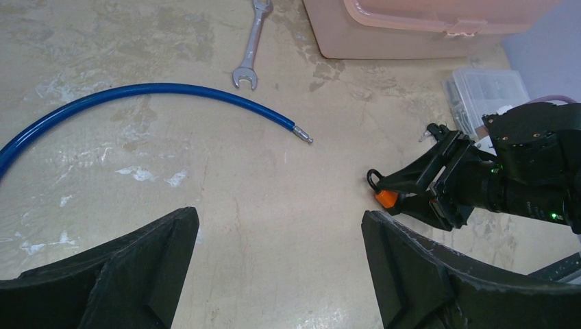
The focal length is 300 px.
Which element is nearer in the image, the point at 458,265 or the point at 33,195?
the point at 458,265

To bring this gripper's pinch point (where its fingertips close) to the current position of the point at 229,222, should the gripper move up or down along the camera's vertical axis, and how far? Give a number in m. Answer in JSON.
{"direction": "down", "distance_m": 0.042}

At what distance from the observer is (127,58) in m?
0.355

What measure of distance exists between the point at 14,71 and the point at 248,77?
0.830ft

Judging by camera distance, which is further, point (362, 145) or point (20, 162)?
point (362, 145)

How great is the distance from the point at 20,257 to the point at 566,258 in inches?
34.37

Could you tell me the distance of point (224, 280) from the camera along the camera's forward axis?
1.086 ft

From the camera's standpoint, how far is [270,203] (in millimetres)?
377

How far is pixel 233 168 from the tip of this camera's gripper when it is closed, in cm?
23.3

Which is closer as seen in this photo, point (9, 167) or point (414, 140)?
point (9, 167)

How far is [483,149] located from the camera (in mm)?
381

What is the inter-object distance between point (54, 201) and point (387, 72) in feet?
1.684

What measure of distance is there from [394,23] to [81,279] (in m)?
0.430

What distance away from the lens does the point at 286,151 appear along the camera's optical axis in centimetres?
40.6

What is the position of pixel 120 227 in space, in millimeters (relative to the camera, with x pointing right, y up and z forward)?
(-183, -63, 306)

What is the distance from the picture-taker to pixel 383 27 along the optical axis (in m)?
0.389

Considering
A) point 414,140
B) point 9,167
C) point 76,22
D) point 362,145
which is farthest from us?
point 414,140

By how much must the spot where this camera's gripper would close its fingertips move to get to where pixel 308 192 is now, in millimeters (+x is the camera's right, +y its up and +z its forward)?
(26, -11, 253)

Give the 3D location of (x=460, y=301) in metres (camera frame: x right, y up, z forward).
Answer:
(0.036, -0.030, 0.064)

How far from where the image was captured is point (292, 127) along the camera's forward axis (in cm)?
41.0

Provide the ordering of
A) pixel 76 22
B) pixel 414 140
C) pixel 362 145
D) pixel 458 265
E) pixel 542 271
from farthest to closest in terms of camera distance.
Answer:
pixel 542 271 → pixel 414 140 → pixel 362 145 → pixel 76 22 → pixel 458 265

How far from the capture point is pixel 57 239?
28.2cm

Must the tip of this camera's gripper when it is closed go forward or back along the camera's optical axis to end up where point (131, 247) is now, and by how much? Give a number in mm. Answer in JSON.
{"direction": "back", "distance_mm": 58}

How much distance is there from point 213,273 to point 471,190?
30.9 cm

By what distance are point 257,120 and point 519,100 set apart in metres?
0.555

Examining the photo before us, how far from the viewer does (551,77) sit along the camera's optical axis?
683 mm

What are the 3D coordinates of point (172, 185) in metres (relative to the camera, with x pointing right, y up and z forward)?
(-0.141, -0.021, 0.336)
